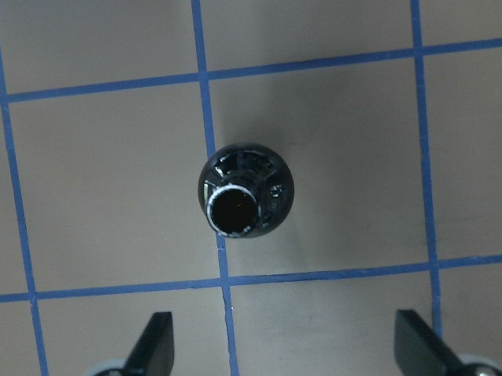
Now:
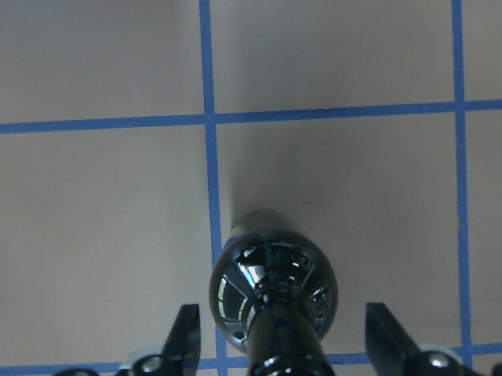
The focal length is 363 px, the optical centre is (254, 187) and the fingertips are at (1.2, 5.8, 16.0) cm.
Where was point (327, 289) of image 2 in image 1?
[284, 187]
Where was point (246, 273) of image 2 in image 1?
[221, 172]
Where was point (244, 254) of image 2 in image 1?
[220, 160]
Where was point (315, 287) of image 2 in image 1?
[275, 183]
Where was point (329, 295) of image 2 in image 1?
[285, 192]
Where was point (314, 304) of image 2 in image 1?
[272, 194]
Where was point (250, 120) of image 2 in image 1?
[237, 75]
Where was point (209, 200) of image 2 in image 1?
[207, 145]
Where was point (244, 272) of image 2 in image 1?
[219, 172]
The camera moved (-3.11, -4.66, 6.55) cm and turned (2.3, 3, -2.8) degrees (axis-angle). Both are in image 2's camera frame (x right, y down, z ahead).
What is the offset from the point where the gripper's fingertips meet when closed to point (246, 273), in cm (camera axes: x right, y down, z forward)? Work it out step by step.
Match in image 1: (221, 172)
Lens distortion: small
Corrected for the turn = (221, 172) rotated by (-2.3, -3, 2.8) degrees = (202, 184)
Shift in y = 184 - 273 = -89 px
Pixels from centre = 184 - 187 = -3 px
Depth = (focal length · move down - pixels from centre · move ahead) / shift = (363 · (-4.66) - (-3) · 6.55) / (-89) = (-1691.58 - (-19.65)) / (-89) = -1671.93 / (-89) = 18.8 cm
Right of the camera = (x - centre x) · depth / focal length = (246 - 254) · 18.8 / 363 = -0.4 cm
Down from the camera = (y - centre y) · depth / focal length = (273 - 187) · 18.8 / 363 = 4.5 cm
From the fingertips = (right, down, depth) - fingertips = (-0.4, 4.5, 18.8) - (1.2, 5.8, 16.0) = (-1.6, -1.3, 2.8) cm
Would the fingertips close on that exact spot? no
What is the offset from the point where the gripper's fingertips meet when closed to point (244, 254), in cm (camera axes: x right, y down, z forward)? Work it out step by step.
Match in image 1: (220, 160)
Lens distortion: small
Corrected for the turn = (220, 160) rotated by (-2.3, -3, 2.8) degrees = (202, 172)
Shift in y = 172 - 254 = -82 px
Pixels from centre = 172 - 187 = -15 px
Depth = (focal length · move down - pixels from centre · move ahead) / shift = (363 · (-4.66) - (-15) · 6.55) / (-82) = (-1691.58 - (-98.25)) / (-82) = -1593.33 / (-82) = 19.4 cm
Right of the camera = (x - centre x) · depth / focal length = (244 - 254) · 19.4 / 363 = -0.5 cm
Down from the camera = (y - centre y) · depth / focal length = (254 - 187) · 19.4 / 363 = 3.6 cm
From the fingertips = (right, down, depth) - fingertips = (-0.5, 3.6, 19.4) - (1.2, 5.8, 16.0) = (-1.7, -2.2, 3.4) cm
Would the fingertips close on that exact spot? no
